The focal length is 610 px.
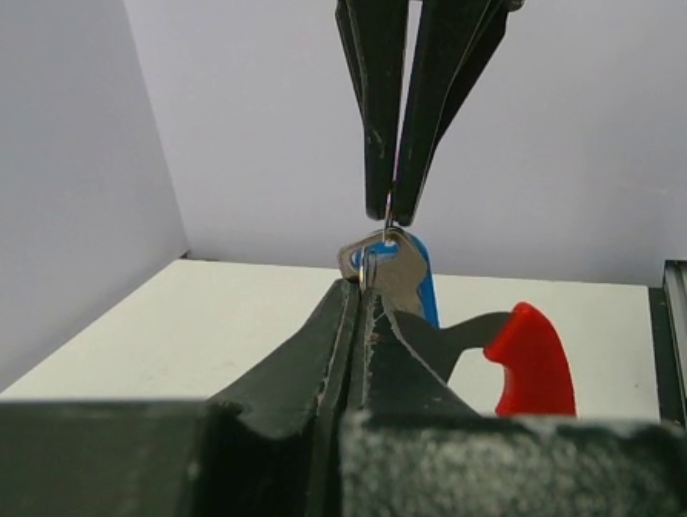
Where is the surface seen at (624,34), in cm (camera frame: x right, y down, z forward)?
(31.8, -25.2, 64.9)

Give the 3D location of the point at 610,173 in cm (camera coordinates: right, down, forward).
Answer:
(33.2, -10.6, 72.6)

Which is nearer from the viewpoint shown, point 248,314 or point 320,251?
point 248,314

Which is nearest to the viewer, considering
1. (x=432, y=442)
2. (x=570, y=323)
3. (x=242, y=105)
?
(x=432, y=442)

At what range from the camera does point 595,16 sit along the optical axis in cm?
65.2

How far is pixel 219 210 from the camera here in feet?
3.240

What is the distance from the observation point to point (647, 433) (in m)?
0.033

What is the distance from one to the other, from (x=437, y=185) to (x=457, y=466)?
2.652 ft

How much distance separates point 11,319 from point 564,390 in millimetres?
733

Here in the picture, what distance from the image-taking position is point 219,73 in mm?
872

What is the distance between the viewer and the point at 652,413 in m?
0.539

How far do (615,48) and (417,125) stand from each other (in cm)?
62.0

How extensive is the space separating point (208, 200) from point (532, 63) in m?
0.546

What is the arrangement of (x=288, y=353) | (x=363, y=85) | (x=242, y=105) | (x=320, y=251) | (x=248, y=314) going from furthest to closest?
(x=320, y=251), (x=242, y=105), (x=248, y=314), (x=363, y=85), (x=288, y=353)

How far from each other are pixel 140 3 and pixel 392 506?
965mm

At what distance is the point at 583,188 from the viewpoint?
0.747 meters

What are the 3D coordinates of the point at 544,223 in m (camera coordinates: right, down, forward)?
(0.268, -0.046, 0.789)

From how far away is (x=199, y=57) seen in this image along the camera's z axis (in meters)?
0.873

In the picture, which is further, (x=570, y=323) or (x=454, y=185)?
(x=454, y=185)

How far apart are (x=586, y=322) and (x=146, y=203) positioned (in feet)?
2.164

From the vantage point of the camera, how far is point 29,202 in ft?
2.493

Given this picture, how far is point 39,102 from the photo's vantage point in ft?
2.496

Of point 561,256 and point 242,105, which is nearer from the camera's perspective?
point 561,256
